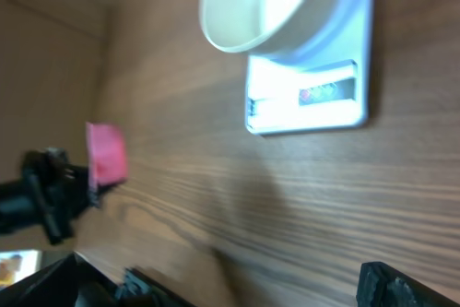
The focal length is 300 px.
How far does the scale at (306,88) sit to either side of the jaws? 90 mm to the right.
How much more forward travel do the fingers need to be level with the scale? 263 mm.
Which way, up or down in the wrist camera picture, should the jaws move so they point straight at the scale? Up.
